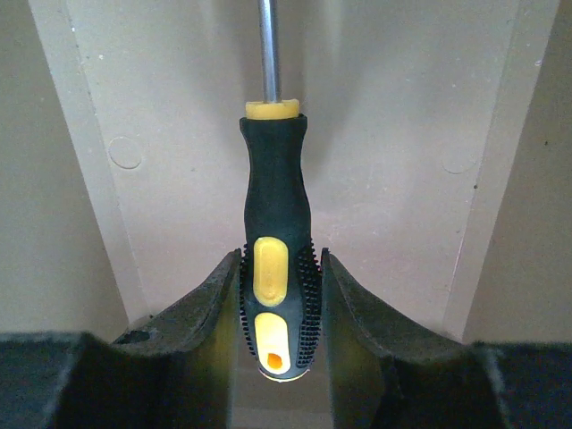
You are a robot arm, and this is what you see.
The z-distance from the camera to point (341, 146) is 16.9 centimeters.
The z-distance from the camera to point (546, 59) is 13.8 centimeters.
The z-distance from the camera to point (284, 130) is 11.4 centimeters.
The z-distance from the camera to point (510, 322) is 16.1 centimeters.
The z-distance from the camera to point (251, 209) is 12.5 centimeters.
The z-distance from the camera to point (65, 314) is 17.3 centimeters.
